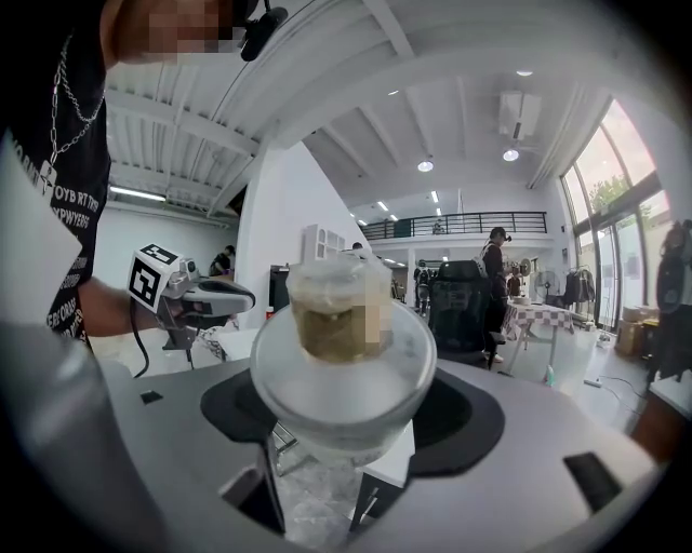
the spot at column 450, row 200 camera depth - 5.90 metres
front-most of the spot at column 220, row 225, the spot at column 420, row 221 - The spot at column 220, row 225
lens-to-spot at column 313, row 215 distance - 3.13 metres
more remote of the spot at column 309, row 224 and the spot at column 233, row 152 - The spot at column 309, row 224
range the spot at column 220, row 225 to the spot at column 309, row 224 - 2.93 metres
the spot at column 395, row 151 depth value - 5.14 metres
